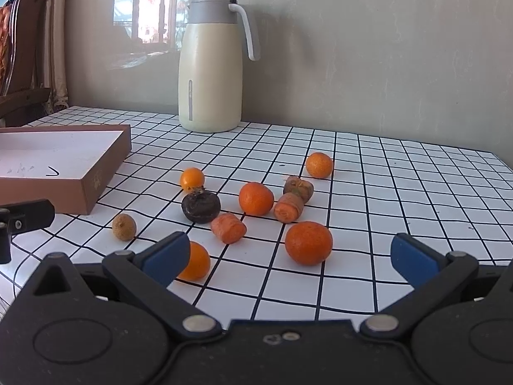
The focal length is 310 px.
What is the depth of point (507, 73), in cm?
58.6
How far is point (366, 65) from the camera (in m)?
0.648
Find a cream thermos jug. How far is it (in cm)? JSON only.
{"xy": [210, 60], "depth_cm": 55.8}
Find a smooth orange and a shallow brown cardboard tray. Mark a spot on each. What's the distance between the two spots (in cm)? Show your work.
Smooth orange: at (309, 242), depth ≈ 26.7 cm
Shallow brown cardboard tray: at (75, 197), depth ≈ 29.9 cm
Gap in the image plane ≈ 26.8 cm
Depth gap = 29.9 - 26.7 = 3.2 cm
Straight-line distance = √(gap in the image plane² + depth gap²) = √(26.8² + 3.2²) = 27.0 cm
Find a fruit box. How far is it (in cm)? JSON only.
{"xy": [66, 165], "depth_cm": 41.4}
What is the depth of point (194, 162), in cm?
47.9
